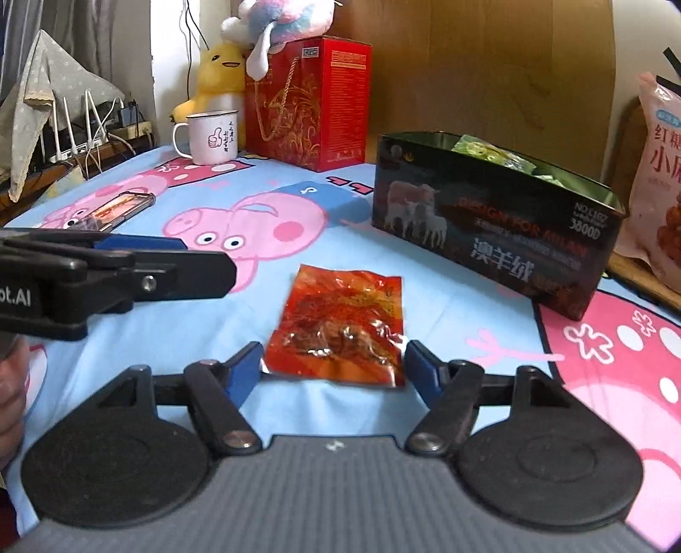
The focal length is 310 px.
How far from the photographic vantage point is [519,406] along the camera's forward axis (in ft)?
0.211

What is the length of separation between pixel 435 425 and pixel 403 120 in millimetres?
483

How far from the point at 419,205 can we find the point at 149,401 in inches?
8.90

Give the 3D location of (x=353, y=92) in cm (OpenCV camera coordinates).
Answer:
(3.1, -26.0, 40.5)

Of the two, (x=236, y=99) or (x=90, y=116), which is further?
(x=90, y=116)

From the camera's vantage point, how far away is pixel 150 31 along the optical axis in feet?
1.704

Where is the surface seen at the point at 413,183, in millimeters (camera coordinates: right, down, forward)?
(64, -70, 237)

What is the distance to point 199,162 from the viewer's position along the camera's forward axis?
0.471m

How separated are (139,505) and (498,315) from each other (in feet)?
0.672

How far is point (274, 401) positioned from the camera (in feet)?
0.454

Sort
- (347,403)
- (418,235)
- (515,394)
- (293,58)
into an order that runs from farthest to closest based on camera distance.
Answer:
(293,58) → (418,235) → (347,403) → (515,394)

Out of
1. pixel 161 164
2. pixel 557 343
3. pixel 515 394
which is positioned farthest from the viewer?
pixel 161 164

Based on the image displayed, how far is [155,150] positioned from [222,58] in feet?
0.794

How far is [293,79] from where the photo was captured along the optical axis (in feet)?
1.290

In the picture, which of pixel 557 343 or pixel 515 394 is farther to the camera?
pixel 557 343

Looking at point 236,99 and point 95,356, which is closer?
point 95,356

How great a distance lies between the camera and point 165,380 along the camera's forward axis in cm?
8.3

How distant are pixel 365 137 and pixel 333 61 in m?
0.140

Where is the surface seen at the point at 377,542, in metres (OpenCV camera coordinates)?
(0.006, 0.038, 0.032)

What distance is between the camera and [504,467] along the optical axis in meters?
0.043

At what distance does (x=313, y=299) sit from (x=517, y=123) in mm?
376

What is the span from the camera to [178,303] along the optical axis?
0.194m

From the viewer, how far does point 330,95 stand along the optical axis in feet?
1.250
